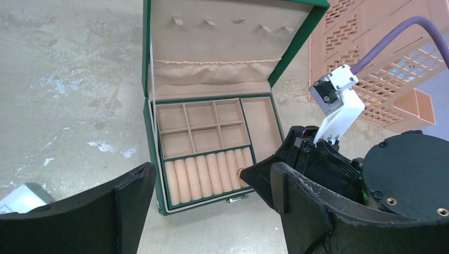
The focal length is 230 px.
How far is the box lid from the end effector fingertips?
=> 0.220 metres.
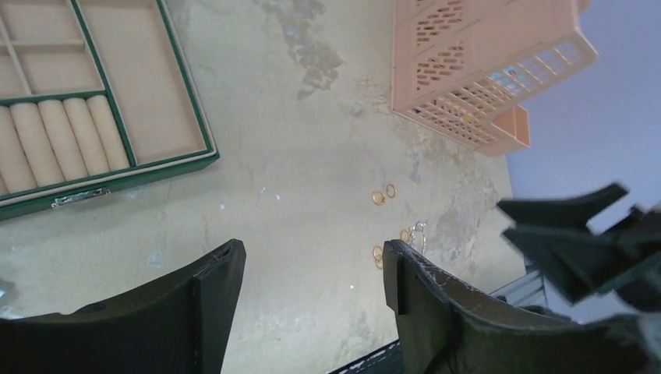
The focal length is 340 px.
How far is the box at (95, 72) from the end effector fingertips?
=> 0.256 metres.
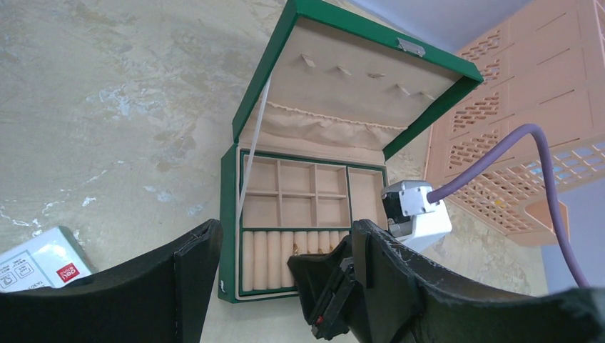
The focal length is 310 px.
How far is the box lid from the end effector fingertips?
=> 0.227 metres.
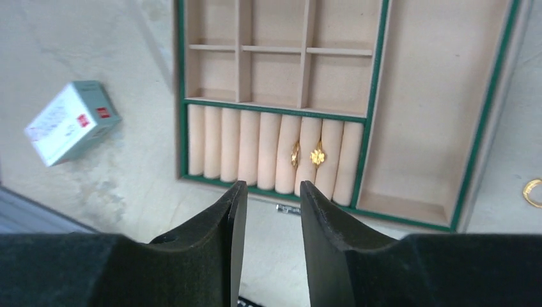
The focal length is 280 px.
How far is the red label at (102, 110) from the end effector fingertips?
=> 0.264 metres.
